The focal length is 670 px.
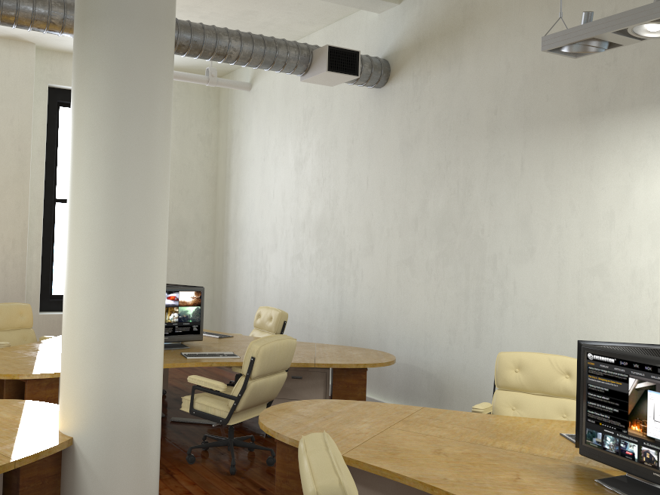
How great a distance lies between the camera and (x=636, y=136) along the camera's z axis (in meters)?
5.17

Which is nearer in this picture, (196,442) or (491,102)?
(196,442)

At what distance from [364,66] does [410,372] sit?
3152 mm

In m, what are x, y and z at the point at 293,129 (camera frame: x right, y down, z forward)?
(-0.48, -1.55, 8.80)

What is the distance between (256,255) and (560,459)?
21.4ft

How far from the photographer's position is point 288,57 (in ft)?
21.5

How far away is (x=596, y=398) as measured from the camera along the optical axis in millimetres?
3248

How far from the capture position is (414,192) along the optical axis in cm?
695

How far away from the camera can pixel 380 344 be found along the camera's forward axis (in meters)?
7.31

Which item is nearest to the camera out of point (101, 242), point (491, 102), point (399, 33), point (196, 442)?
point (101, 242)

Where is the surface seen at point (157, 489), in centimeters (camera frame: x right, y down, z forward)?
(-87, 122, 331)

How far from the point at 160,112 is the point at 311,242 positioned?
17.3 feet

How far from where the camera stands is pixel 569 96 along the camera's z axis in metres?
5.60

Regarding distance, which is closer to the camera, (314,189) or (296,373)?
(296,373)

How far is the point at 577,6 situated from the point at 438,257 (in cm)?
241

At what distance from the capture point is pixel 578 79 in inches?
218

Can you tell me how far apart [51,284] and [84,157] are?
23.1ft

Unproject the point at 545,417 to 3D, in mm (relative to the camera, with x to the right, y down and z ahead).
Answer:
(1405, 1130, 4815)

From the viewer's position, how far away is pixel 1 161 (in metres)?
8.46

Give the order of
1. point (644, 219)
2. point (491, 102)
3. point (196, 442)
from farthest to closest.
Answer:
point (491, 102) → point (196, 442) → point (644, 219)

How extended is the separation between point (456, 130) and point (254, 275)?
13.2ft

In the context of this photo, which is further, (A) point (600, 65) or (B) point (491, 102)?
(B) point (491, 102)

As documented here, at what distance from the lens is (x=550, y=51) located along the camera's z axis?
418 cm
